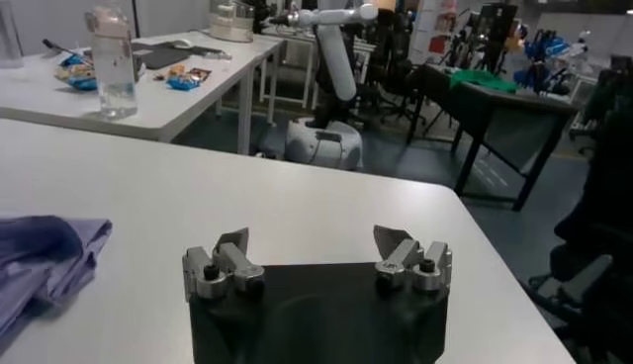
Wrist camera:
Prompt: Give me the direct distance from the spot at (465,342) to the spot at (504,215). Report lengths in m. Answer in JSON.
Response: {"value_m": 2.237}

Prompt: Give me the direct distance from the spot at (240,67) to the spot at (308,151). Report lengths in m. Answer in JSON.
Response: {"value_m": 0.950}

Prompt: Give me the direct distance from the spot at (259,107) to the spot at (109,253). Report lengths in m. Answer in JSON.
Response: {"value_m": 3.374}

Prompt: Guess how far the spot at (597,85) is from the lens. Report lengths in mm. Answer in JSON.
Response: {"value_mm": 4182}

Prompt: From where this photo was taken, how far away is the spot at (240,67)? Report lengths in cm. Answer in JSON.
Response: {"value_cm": 135.2}

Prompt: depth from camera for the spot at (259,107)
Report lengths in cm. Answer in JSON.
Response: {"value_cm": 356.9}

